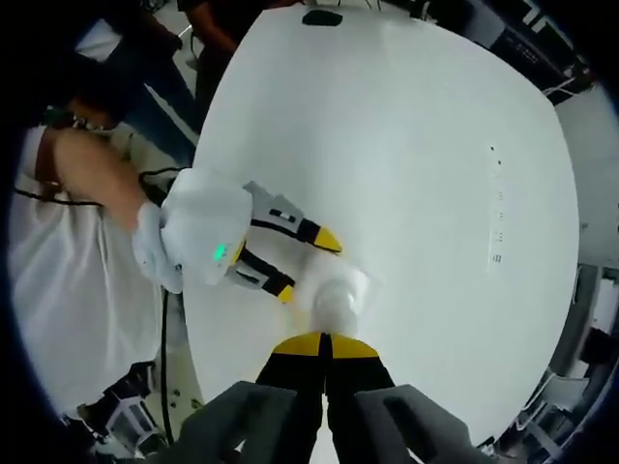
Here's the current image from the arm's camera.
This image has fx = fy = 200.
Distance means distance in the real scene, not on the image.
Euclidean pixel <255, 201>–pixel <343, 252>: 174 mm.
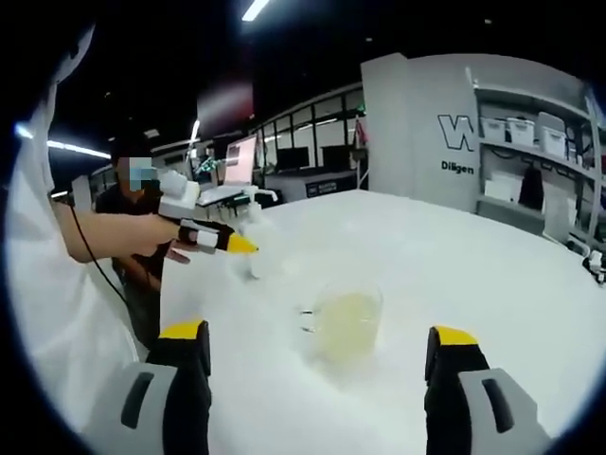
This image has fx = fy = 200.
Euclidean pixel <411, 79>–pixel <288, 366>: 3040 mm.
